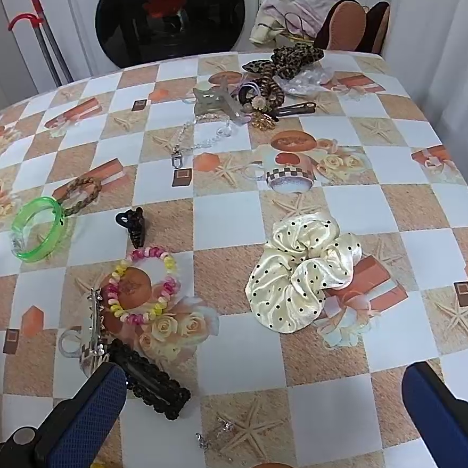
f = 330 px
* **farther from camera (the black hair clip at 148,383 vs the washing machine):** the washing machine
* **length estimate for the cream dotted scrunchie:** 9.6cm
